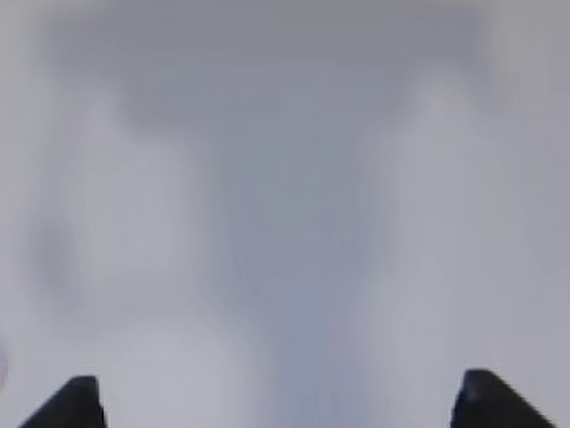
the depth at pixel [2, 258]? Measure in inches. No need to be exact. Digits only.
12
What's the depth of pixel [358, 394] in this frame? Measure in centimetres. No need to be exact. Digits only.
32
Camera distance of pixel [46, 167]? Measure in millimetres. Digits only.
307
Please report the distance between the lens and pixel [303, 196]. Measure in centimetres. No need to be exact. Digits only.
32
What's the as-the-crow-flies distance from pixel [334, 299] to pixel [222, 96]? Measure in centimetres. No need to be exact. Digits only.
9
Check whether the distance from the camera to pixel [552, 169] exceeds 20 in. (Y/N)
N
